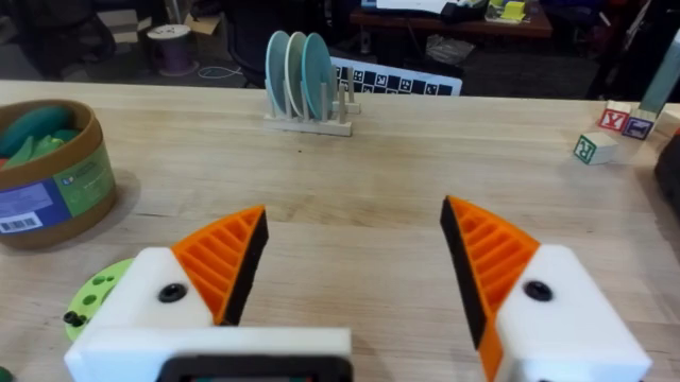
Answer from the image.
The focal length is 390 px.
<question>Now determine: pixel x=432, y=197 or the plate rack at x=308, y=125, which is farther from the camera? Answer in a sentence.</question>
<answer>The more distant is the plate rack at x=308, y=125.</answer>
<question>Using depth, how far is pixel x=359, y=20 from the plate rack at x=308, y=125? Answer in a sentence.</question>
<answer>I get 101.3 centimetres.</answer>
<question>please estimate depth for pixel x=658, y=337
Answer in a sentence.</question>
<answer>The depth is 31.5 centimetres.</answer>
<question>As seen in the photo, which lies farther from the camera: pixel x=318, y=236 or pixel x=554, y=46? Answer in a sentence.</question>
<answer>The more distant is pixel x=554, y=46.</answer>
